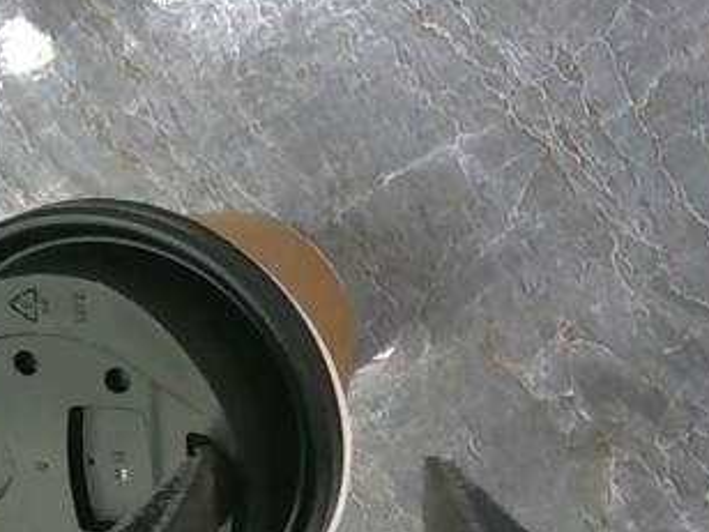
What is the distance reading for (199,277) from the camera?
0.157 meters

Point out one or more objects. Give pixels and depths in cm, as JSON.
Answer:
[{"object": "black lid", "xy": [95, 415], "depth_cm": 15.3}]

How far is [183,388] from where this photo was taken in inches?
5.75

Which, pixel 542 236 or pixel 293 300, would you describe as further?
pixel 542 236

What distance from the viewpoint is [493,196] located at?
0.800 ft

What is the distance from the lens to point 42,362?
0.493 feet

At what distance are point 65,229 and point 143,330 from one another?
2.8cm

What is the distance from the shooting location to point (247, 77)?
248 mm

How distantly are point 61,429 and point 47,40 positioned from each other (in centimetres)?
14.0

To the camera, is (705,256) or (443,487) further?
(705,256)

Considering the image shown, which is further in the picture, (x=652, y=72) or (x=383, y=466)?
(x=383, y=466)

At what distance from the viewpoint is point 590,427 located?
9.90 inches

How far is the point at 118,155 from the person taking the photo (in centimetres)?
25.7

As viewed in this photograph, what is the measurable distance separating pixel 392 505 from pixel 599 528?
0.199 feet

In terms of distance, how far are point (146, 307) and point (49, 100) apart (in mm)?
134

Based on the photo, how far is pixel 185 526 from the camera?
116 millimetres

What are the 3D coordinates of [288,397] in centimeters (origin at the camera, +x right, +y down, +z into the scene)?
(-1.2, 2.3, 15.8)

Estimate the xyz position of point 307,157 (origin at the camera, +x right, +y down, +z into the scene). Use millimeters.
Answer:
(-13, -29, 249)
